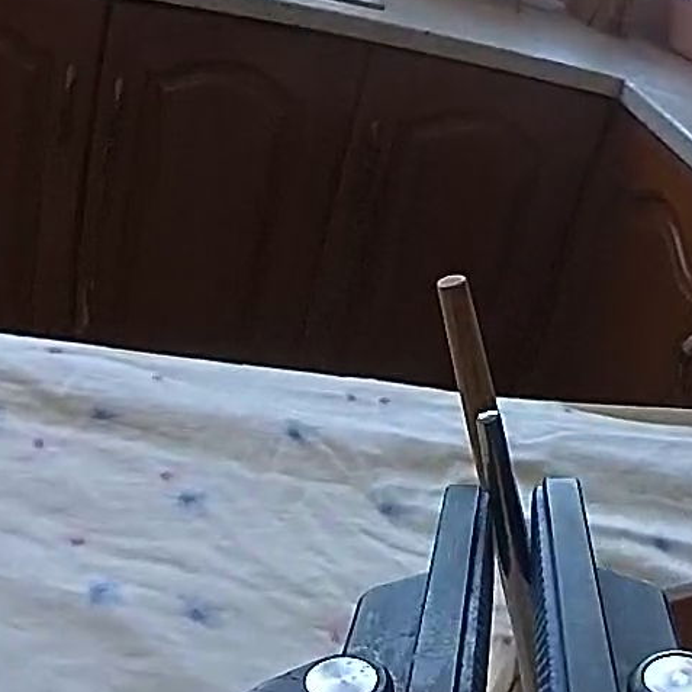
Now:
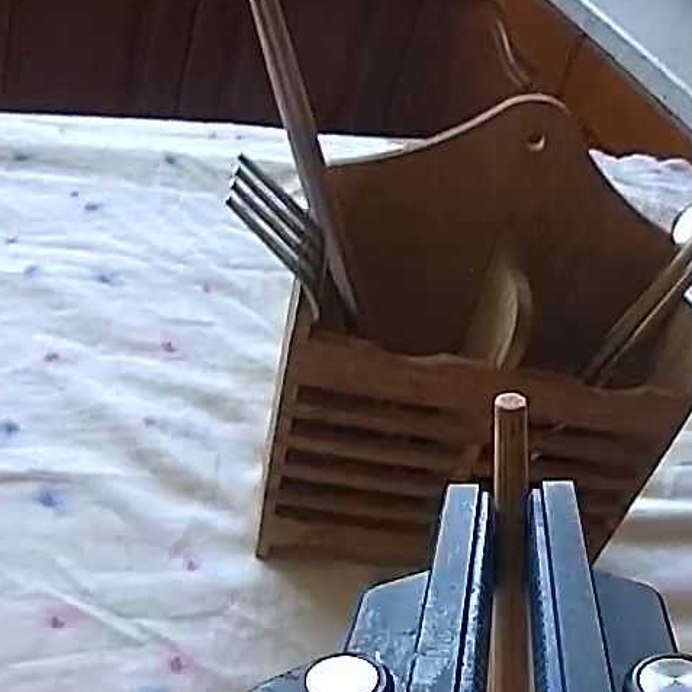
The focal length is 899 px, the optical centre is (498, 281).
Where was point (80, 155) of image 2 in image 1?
[179, 420]
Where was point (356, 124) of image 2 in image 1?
[510, 330]
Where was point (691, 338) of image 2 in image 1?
out of view
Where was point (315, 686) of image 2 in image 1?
on the gripper
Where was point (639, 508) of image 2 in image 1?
out of view
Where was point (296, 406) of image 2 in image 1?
out of view
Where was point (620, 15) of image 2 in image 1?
out of view
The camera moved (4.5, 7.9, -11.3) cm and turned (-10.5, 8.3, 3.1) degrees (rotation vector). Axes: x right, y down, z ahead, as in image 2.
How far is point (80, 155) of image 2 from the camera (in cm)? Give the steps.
In image 1: (179, 420)
Lens distortion: too large to triangulate
Depth by eye: about 50.1 cm
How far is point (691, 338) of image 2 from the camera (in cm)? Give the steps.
In image 1: out of view, so can't triangulate
Depth by eye: about 31.6 cm
